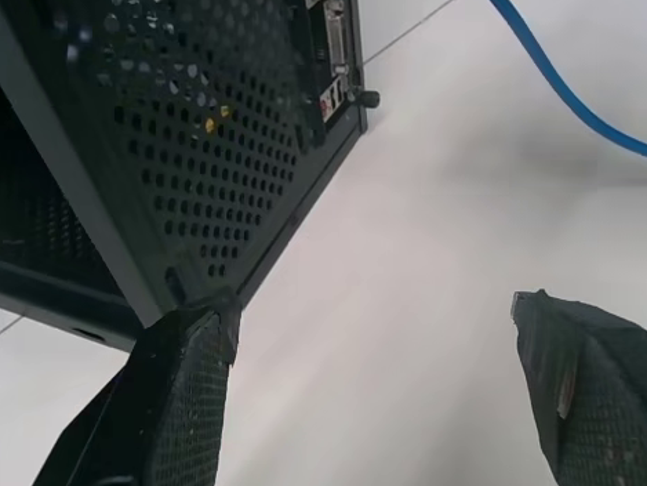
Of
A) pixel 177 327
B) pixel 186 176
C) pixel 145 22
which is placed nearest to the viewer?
pixel 177 327

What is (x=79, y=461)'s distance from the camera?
61 millimetres

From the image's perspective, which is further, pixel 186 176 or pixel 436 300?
pixel 436 300

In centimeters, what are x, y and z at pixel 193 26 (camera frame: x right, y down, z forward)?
(-4.2, -7.0, 17.9)

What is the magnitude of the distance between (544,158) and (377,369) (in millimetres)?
154

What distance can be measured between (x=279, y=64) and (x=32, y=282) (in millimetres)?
153

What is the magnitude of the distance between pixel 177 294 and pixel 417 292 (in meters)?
0.10

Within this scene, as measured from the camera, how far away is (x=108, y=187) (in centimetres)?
15.8

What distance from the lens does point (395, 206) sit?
0.28m

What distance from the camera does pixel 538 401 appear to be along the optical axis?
9.4cm

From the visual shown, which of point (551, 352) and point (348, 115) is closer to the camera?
point (551, 352)

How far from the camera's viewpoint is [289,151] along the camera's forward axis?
0.25 metres

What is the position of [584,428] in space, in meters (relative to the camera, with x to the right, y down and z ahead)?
(0.037, 0.026, 0.075)

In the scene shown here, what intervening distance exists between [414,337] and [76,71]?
0.15m

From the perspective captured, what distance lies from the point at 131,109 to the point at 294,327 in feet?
0.37

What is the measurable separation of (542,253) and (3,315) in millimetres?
253

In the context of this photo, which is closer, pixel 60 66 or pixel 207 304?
pixel 207 304

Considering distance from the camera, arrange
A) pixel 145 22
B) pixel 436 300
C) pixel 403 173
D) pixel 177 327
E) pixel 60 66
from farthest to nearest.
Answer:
1. pixel 403 173
2. pixel 436 300
3. pixel 145 22
4. pixel 60 66
5. pixel 177 327

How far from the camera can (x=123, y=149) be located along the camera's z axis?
161 millimetres

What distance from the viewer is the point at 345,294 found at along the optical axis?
24.1cm

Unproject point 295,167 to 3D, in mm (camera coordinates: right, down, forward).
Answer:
(-13, -35, 260)

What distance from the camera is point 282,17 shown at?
225mm

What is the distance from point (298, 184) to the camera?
0.874 feet
